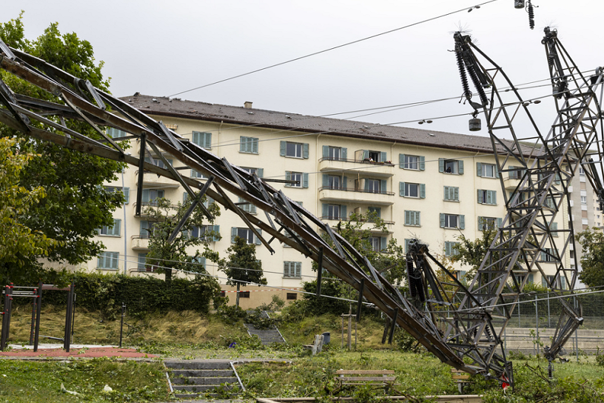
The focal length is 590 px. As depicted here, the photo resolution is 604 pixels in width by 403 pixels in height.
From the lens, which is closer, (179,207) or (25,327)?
(25,327)

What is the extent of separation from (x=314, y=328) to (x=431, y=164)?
940 inches

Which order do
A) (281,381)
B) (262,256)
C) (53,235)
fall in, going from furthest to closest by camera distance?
(262,256), (53,235), (281,381)

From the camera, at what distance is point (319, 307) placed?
3637 cm

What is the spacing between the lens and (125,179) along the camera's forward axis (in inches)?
1747

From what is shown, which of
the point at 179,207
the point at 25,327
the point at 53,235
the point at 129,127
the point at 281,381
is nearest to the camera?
the point at 129,127

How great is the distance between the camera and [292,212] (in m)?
10.3

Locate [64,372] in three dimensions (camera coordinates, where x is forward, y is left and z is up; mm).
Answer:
(15549, 6327, -4536)

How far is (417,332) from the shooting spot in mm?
12220

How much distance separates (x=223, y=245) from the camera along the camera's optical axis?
45.6 meters

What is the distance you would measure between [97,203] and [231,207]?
1367cm

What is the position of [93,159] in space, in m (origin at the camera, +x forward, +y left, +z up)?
(21.52, 7.64, 1.53)

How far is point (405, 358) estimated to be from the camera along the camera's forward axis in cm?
2285

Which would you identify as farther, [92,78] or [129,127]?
[92,78]

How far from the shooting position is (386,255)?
4240 cm

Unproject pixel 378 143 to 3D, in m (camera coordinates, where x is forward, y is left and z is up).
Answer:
(50.80, -6.61, 5.01)

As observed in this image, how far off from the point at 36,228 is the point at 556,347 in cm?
1674

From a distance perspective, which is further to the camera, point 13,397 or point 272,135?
point 272,135

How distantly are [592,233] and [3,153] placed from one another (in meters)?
45.5

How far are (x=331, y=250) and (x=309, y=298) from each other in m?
26.7

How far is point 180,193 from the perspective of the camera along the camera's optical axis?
45185 mm

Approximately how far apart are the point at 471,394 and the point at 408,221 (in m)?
37.0

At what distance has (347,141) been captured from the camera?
1966 inches
